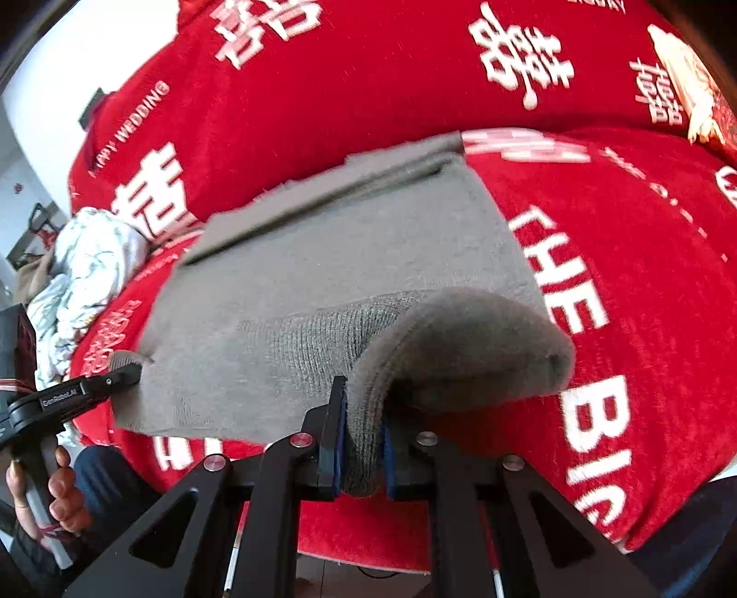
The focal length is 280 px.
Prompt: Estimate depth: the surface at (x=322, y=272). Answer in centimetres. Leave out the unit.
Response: 21.5

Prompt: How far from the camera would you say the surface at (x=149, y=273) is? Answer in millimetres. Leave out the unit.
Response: 522

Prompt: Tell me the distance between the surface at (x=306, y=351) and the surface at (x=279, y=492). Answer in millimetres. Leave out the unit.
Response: 84

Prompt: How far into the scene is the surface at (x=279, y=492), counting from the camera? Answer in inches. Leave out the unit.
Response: 2.2

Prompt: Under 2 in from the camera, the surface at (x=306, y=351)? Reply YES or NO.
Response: NO

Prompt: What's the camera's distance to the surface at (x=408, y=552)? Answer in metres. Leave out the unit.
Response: 0.097

